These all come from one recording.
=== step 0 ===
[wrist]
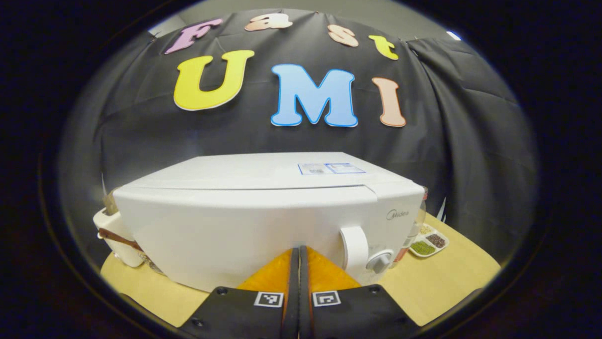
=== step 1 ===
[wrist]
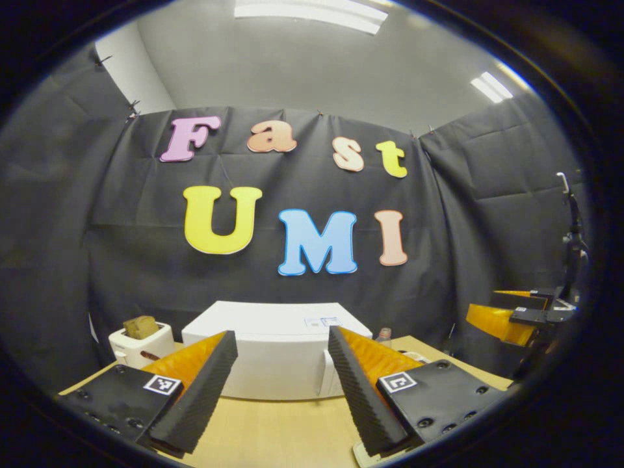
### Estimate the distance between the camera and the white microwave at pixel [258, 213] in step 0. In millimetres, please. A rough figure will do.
Depth: 129mm.

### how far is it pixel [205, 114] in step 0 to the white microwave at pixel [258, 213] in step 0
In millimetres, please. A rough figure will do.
Straight line: 582mm.

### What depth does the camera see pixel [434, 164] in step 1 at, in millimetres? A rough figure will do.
Roughly 1160mm.

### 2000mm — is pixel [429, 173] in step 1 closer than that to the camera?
Yep

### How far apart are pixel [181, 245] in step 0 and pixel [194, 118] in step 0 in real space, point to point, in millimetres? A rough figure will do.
Looks like 562mm.

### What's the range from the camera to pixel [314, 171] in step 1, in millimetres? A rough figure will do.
981mm from the camera.

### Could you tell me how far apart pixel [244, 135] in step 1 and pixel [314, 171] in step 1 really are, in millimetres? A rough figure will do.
Estimated: 444mm.

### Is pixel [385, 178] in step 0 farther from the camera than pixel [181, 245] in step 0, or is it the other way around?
Farther: pixel [385, 178] in step 0

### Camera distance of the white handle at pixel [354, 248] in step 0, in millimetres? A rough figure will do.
Its depth is about 124mm.

